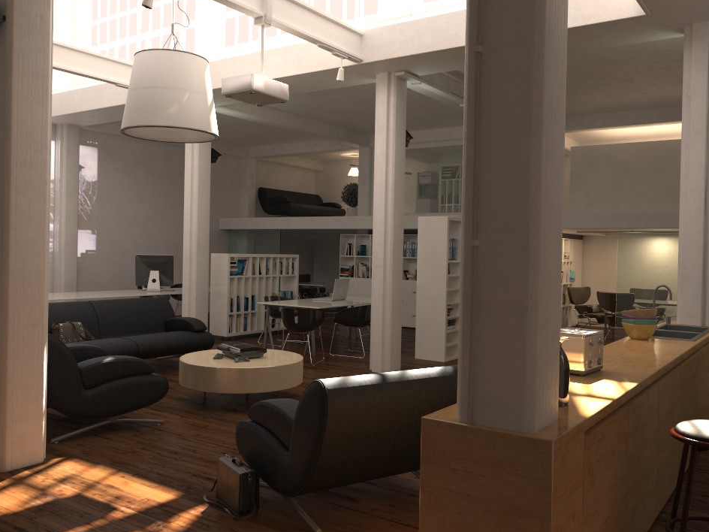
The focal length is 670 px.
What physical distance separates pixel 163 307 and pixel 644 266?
9955 millimetres

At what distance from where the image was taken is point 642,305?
14.3m

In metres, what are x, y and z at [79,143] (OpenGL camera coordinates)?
(-6.91, 3.09, -16.80)

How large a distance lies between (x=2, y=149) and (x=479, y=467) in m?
4.95

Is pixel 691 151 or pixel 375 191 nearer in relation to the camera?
pixel 691 151

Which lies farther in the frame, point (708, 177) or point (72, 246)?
point (72, 246)

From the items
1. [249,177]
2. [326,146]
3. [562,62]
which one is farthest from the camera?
[249,177]

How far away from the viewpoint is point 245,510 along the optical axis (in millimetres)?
5048

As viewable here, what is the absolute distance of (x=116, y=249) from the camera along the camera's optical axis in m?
18.2

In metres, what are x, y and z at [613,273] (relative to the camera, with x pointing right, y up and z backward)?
(7.38, -0.22, -18.89)

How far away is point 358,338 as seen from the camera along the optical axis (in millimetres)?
15464

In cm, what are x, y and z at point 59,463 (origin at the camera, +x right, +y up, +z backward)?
(-271, -182, -618)

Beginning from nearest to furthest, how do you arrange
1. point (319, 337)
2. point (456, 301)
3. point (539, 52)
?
point (539, 52), point (456, 301), point (319, 337)

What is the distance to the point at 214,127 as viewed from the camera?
9.60m

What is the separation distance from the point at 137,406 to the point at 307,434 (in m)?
3.42

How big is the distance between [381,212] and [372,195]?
8026 millimetres

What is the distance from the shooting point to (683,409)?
5.99 meters

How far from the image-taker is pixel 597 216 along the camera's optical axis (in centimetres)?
1442

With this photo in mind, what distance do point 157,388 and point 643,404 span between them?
5.10m

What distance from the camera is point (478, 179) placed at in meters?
3.27

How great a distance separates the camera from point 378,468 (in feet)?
16.4

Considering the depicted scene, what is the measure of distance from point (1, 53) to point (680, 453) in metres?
6.98

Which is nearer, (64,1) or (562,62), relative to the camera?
(562,62)
